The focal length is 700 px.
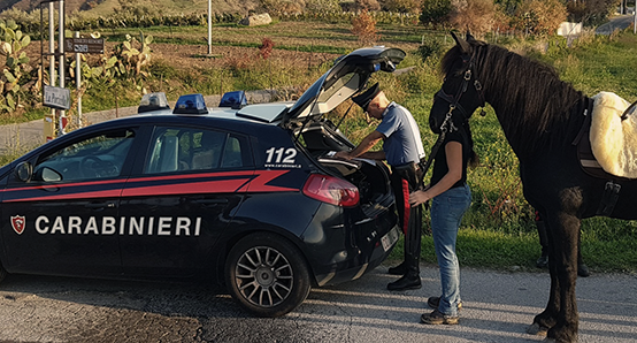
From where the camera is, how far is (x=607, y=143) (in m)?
4.48

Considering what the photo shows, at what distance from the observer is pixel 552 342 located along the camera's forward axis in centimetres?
470

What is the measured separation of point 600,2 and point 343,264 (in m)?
69.1

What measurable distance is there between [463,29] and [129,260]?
123 ft

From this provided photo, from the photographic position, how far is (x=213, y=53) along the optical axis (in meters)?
30.1

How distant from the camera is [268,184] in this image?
5234 millimetres

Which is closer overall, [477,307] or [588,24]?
[477,307]

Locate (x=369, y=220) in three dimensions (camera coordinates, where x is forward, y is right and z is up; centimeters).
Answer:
(545, 40, -38)

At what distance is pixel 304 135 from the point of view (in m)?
6.27

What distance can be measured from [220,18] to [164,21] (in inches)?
224

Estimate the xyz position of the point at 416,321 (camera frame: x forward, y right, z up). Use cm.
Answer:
(525, 73, -112)

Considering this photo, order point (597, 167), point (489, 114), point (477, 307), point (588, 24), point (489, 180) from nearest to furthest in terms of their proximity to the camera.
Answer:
1. point (597, 167)
2. point (477, 307)
3. point (489, 180)
4. point (489, 114)
5. point (588, 24)

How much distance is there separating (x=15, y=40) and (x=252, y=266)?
14212 millimetres

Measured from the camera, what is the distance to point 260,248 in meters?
5.27

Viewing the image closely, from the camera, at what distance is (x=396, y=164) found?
19.4 ft

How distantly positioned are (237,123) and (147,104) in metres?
1.40

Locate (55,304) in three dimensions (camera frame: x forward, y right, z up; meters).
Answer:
(5.66, -2.14, -1.08)

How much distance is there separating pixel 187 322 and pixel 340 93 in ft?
7.36

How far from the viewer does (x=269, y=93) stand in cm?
1940

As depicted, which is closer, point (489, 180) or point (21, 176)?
point (21, 176)

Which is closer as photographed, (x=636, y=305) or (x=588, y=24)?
(x=636, y=305)

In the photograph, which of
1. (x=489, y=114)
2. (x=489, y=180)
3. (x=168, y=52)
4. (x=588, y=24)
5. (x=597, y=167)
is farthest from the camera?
(x=588, y=24)

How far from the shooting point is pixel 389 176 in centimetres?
618
